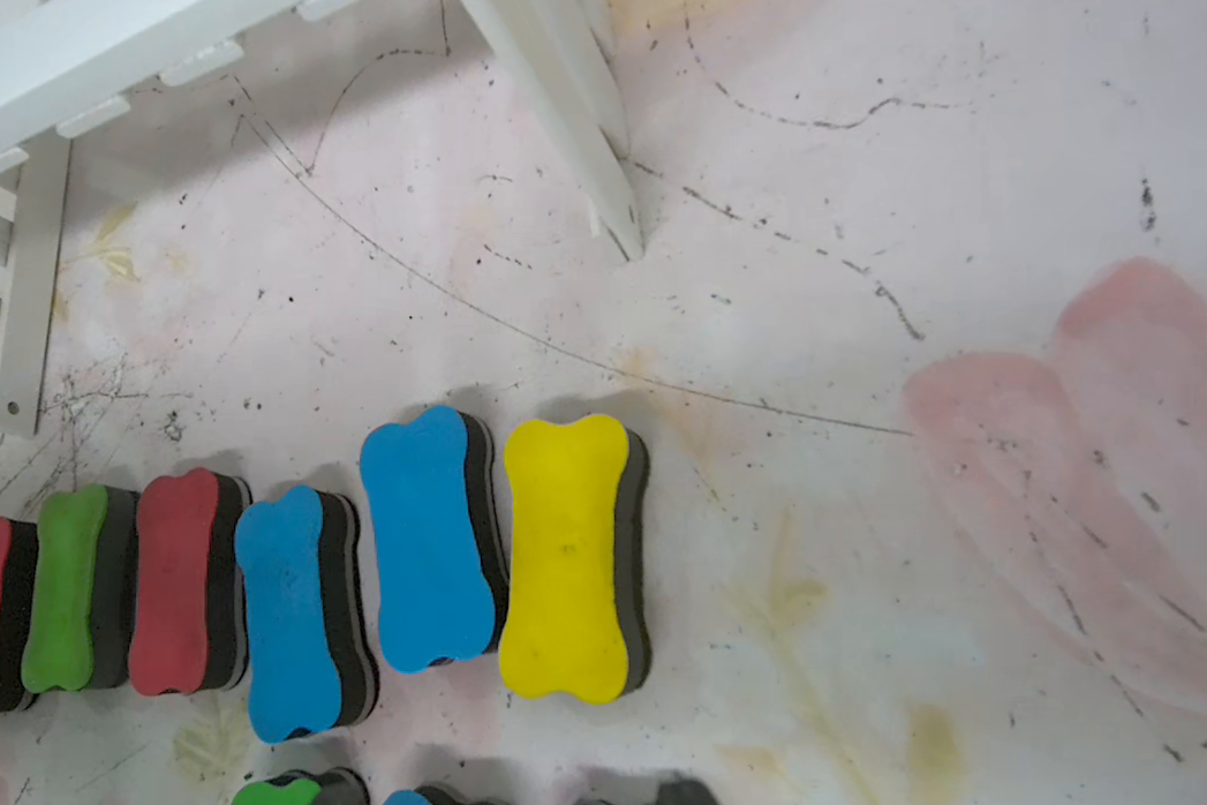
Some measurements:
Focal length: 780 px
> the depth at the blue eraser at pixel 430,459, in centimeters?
23.8
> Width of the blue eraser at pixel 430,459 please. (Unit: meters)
0.039
